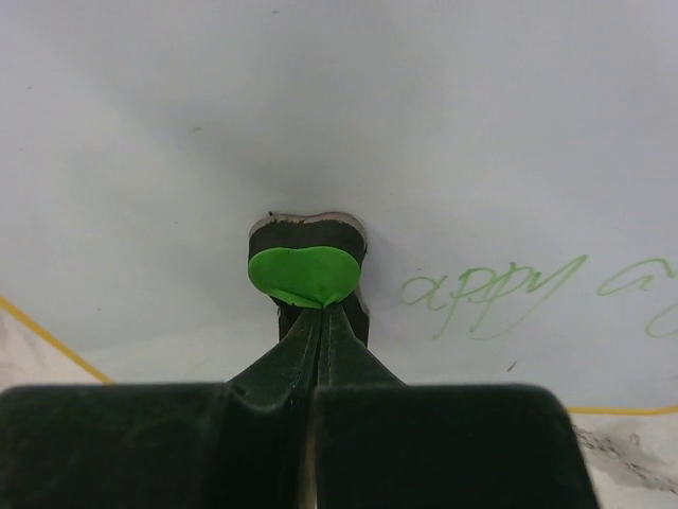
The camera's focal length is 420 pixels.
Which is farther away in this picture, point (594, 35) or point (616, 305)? point (616, 305)
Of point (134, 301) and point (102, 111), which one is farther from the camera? point (134, 301)
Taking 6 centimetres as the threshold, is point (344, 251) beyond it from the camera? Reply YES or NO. YES
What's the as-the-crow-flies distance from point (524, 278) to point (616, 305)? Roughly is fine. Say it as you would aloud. four centimetres
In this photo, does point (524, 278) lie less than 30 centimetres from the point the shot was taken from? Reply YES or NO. YES
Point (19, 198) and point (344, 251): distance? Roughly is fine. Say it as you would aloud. twelve centimetres
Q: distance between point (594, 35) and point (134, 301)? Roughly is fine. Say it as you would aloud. twenty centimetres
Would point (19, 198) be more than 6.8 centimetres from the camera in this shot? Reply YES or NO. YES
